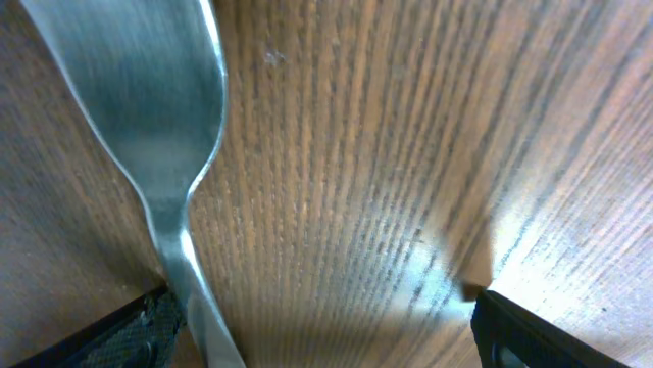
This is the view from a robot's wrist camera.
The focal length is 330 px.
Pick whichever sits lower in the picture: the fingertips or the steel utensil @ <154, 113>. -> the fingertips
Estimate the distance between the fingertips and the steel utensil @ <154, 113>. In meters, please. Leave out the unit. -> 0.066
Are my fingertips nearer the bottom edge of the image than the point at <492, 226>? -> yes
